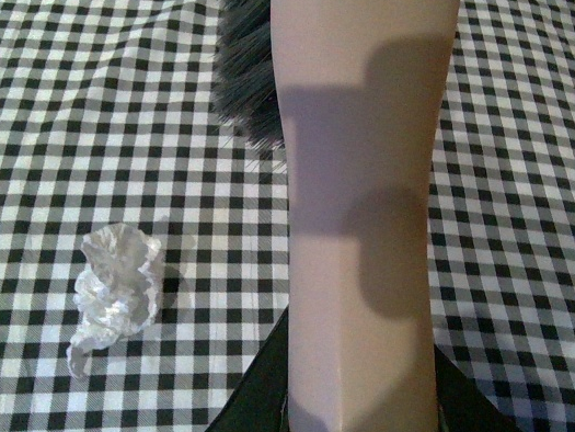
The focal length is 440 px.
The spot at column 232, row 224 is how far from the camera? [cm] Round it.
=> 31
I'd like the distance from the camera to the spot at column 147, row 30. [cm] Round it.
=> 37
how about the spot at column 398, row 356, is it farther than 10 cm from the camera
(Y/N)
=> N
